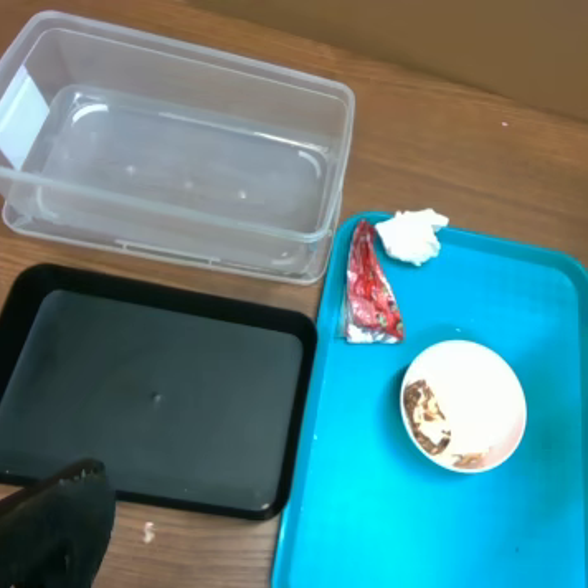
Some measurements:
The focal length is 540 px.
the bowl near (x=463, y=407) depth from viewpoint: 51.7 centimetres
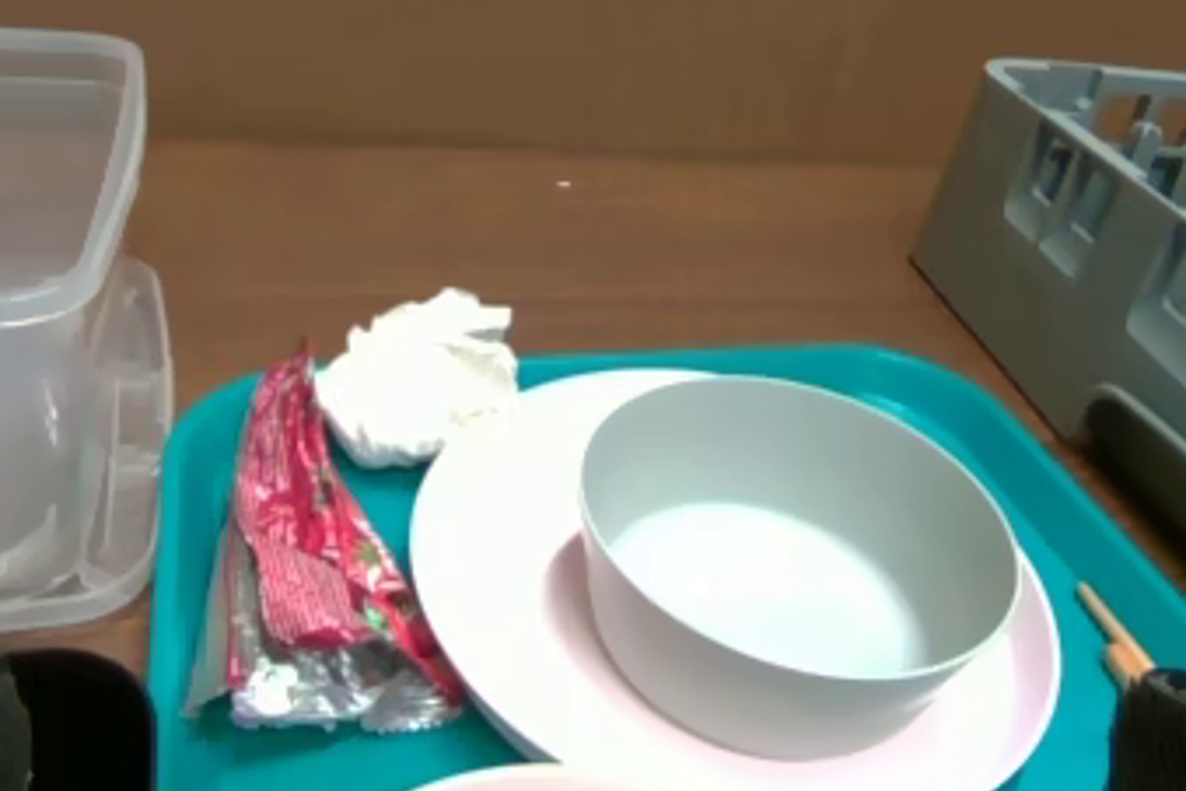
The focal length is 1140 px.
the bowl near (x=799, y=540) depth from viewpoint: 36.1 centimetres
